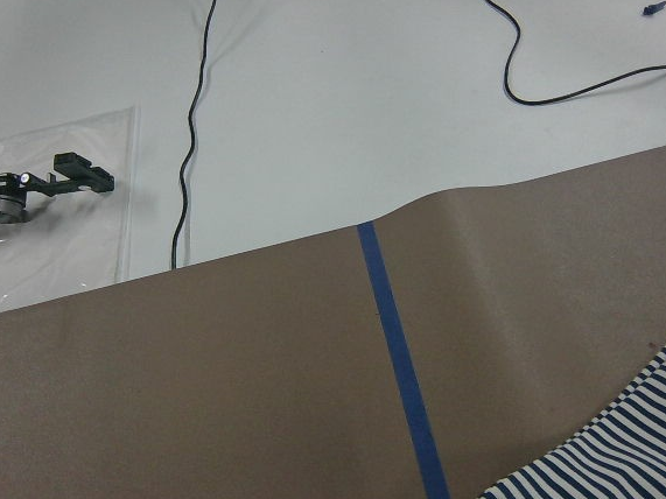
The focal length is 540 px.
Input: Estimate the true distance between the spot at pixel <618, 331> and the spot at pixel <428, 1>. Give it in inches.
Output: 18.9 in.
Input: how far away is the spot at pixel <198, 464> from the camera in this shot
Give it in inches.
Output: 10.8 in.
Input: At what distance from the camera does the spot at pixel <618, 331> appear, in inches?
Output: 10.6 in.
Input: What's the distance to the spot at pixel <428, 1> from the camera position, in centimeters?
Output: 62.0 cm.
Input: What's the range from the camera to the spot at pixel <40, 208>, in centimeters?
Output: 54.0 cm.
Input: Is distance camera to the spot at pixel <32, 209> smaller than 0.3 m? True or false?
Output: False.
